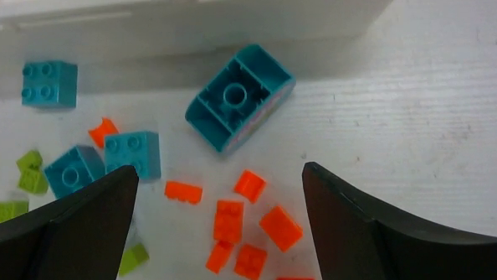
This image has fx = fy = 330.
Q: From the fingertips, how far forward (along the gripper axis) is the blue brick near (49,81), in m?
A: Still 0.10 m.
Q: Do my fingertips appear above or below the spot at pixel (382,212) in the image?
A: In the image, the fingertips are above the spot at pixel (382,212).
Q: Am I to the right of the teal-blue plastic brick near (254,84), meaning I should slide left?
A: no
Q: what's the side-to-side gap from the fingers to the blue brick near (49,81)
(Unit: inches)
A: About 5 in to the left, I think.
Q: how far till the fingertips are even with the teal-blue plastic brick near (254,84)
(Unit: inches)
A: Roughly 2 in.
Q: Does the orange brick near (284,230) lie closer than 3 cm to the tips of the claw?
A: no
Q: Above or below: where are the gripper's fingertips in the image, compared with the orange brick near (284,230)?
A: In the image, the gripper's fingertips are above the orange brick near (284,230).
